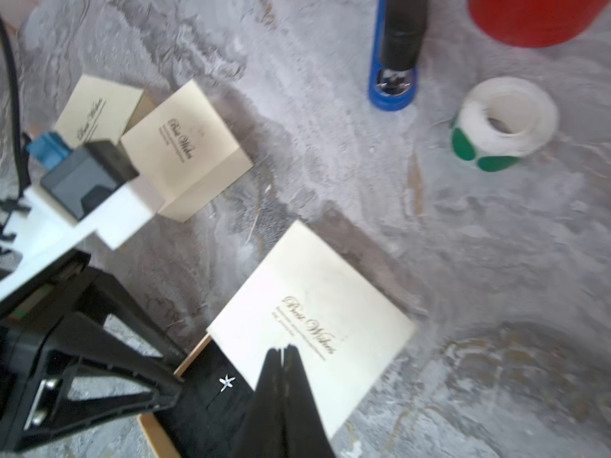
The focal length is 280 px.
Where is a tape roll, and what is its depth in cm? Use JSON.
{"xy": [506, 119], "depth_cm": 18.3}
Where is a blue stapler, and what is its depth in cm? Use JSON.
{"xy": [402, 13], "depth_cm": 18.3}
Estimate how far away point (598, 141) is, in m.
0.19
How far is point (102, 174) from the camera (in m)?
0.13
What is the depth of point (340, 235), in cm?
21.4
